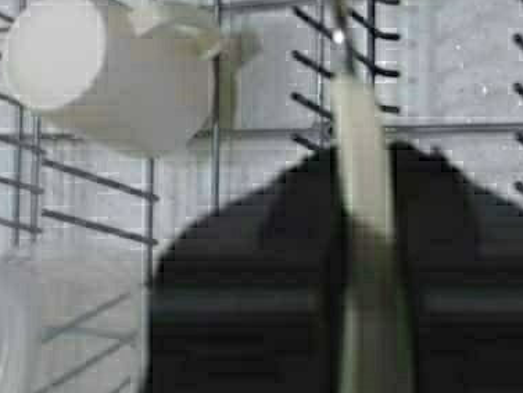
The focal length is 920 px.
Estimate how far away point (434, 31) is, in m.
0.435
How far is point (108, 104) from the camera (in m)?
0.421
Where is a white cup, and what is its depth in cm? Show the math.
Position in the image: (99, 70)
Edges: (11, 26), (213, 98)
Size in the image = √((213 − 11)² + (98 − 26)²) = 214 px
Physical size ≈ 10.3 cm
Depth = focal length × physical size / size in the image = 920 × 10.3 / 214 = 44.3 cm
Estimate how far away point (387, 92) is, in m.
0.443
